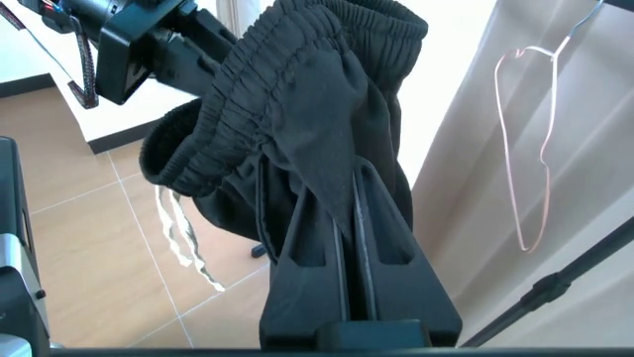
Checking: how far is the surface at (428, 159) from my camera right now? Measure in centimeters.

Around 91.5 centimeters.

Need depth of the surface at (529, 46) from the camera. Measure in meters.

It's roughly 0.637 meters from the lens.

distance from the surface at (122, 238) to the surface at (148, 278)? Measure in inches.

Straight line: 9.8 inches.

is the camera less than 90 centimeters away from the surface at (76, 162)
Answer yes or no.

No.

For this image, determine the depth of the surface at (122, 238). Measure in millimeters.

1360 millimeters or so.

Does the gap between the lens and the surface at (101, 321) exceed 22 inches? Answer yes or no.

Yes.

